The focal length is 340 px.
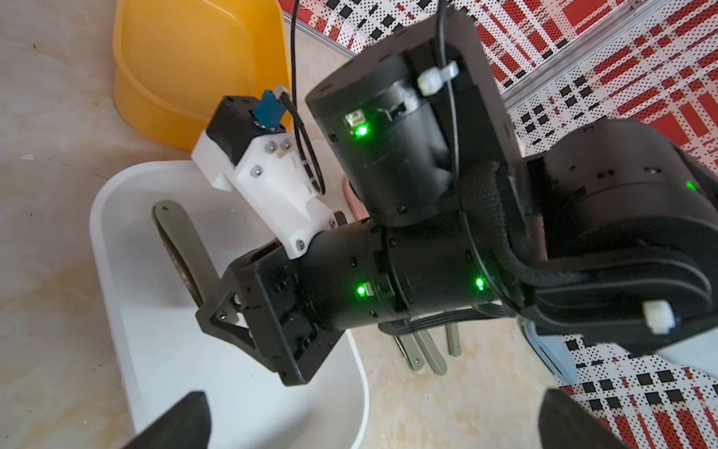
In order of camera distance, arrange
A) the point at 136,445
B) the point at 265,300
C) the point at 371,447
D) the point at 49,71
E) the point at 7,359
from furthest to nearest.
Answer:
1. the point at 371,447
2. the point at 49,71
3. the point at 7,359
4. the point at 265,300
5. the point at 136,445

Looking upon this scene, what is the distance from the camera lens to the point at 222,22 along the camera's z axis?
0.441m

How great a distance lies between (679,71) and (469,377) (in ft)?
2.256

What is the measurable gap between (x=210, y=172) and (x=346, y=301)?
10.6 centimetres

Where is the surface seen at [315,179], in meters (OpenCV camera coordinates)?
(-0.026, -0.026, 0.210)

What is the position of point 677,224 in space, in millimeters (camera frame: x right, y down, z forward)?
(107, 0, 111)

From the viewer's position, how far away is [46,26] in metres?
0.306

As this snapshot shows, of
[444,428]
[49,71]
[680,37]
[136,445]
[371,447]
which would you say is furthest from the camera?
[680,37]

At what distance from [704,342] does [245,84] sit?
0.457m

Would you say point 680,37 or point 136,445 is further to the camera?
point 680,37

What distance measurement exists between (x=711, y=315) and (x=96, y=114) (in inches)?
16.40

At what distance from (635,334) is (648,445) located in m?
0.745

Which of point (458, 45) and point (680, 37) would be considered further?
point (680, 37)

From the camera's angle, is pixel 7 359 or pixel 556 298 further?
pixel 7 359

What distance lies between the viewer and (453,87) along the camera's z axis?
113 mm

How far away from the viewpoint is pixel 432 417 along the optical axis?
1.394 feet

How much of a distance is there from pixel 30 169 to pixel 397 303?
0.286m

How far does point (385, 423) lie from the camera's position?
0.379 meters

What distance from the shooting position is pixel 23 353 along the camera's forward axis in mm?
225

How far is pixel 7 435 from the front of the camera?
0.686 feet

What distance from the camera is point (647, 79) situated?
671mm

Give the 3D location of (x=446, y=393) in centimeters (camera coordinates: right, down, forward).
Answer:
(11.7, 20.9, 45.7)

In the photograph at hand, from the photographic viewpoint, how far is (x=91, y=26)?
0.332 metres
